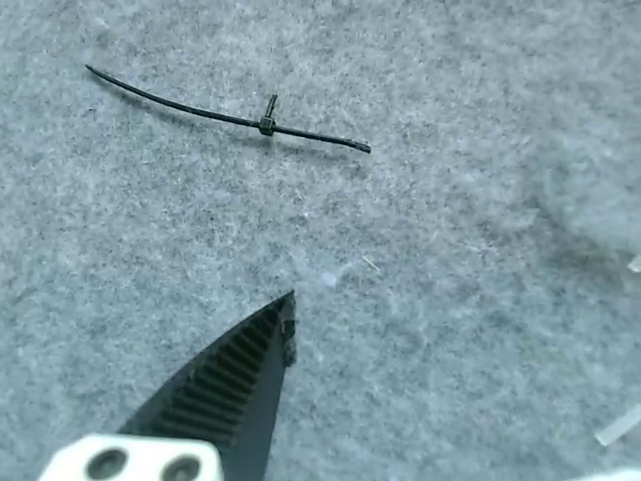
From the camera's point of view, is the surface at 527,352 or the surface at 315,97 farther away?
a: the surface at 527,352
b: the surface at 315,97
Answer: b
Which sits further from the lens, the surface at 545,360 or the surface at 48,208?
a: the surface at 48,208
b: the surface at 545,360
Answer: a
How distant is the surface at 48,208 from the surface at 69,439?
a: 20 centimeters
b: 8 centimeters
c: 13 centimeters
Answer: b
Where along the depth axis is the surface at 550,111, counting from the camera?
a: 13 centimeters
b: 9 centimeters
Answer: a
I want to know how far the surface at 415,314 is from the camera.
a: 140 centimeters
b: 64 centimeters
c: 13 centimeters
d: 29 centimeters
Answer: c
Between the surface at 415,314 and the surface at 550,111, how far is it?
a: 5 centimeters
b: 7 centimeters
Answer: b
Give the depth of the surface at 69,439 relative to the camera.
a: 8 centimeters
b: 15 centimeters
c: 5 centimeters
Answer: b
